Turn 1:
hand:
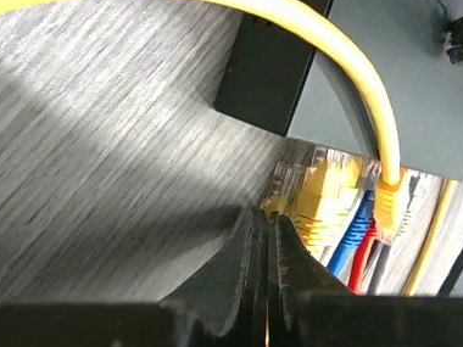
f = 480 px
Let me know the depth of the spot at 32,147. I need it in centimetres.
9.8 cm.
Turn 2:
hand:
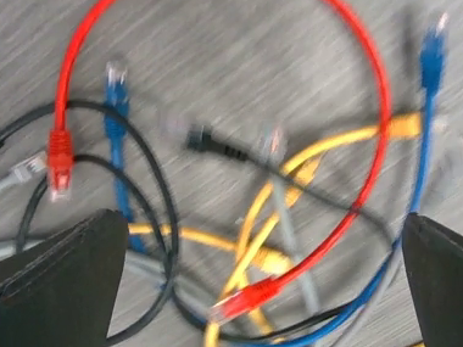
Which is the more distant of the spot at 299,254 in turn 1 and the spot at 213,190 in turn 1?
The spot at 213,190 in turn 1.
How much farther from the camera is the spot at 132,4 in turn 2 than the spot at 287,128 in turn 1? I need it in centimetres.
15.9 cm.
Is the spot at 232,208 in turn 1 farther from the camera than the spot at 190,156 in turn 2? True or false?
False.
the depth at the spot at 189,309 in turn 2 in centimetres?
34.1 cm.
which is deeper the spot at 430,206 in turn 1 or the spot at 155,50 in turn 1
The spot at 430,206 in turn 1.
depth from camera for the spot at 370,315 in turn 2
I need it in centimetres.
34.2 cm.
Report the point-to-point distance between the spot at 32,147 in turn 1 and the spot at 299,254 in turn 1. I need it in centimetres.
5.9 cm.
